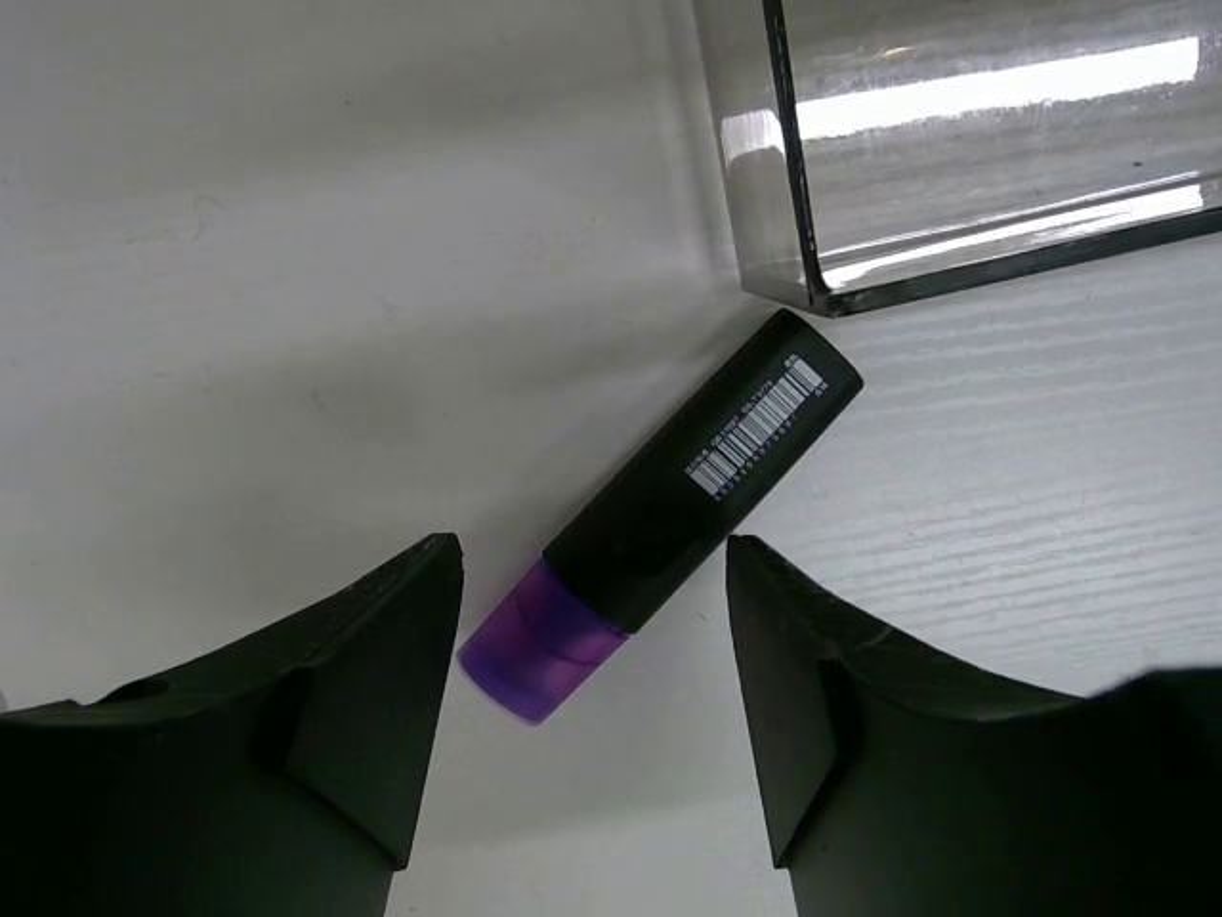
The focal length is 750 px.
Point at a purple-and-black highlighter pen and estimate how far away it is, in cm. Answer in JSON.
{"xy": [694, 482], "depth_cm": 15.2}
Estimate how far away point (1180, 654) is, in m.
0.173
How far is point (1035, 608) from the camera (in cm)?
17.1
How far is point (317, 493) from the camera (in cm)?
17.0
